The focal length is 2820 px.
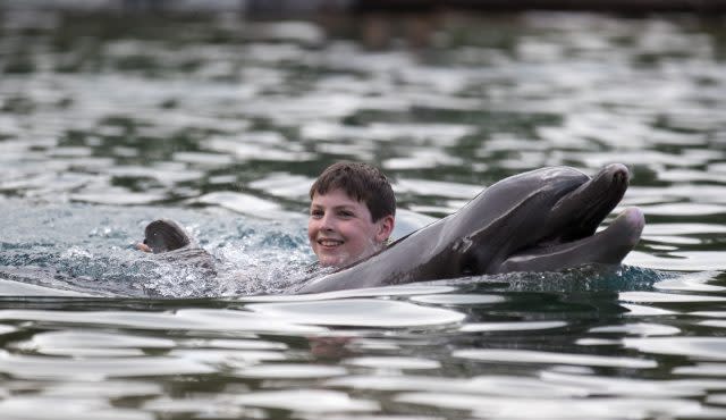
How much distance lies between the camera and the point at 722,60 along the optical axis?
1654 inches

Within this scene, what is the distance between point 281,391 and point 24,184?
38.8 feet

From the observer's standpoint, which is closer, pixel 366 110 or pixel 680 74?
pixel 366 110

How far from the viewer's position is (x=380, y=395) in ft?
30.3

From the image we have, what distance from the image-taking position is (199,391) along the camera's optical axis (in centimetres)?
937

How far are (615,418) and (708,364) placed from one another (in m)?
1.57

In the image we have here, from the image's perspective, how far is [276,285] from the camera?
43.5 ft

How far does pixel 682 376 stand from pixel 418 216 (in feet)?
27.2

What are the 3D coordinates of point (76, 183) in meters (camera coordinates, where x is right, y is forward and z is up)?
(-2.15, 21.19, 0.20)

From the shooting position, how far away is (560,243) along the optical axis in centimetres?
1166

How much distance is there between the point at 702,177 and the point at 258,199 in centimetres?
345

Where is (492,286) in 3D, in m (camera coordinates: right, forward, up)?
(0.55, 11.94, -0.32)

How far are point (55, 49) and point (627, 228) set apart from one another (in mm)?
34006

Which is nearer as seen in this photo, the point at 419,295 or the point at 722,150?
the point at 419,295

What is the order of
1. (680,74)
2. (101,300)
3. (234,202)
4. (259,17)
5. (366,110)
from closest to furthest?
(101,300), (234,202), (366,110), (680,74), (259,17)

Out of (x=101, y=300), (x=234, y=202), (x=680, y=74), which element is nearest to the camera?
(x=101, y=300)

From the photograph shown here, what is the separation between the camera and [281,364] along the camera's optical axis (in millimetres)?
10062

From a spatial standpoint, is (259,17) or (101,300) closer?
(101,300)

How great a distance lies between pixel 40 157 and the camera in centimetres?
2348

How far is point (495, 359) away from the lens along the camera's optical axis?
10.1 metres

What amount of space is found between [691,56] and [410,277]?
31.2 m

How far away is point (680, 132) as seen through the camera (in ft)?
87.5

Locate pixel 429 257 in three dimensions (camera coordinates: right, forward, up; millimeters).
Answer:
(287, 12227, -204)
